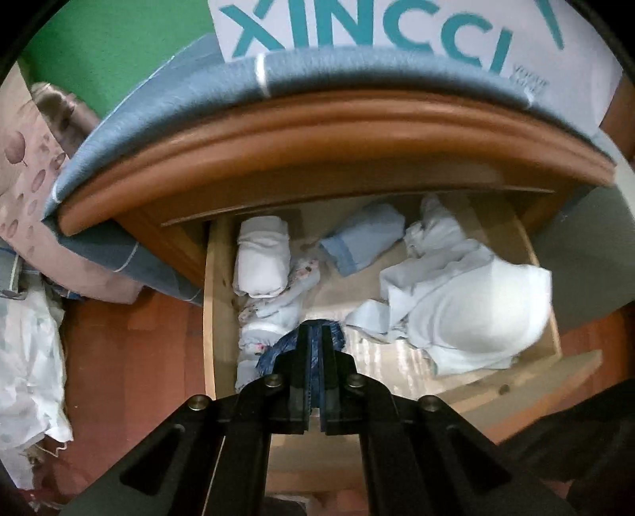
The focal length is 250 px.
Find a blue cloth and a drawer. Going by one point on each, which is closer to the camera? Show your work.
Blue cloth: at (367, 233), depth ~ 25.6 cm
Drawer: at (499, 402), depth ~ 14.7 cm
Comparison: 14.7 < 25.6
Closer to the camera: drawer
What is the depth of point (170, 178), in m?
0.087
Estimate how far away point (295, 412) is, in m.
0.069
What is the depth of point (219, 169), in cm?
8.8
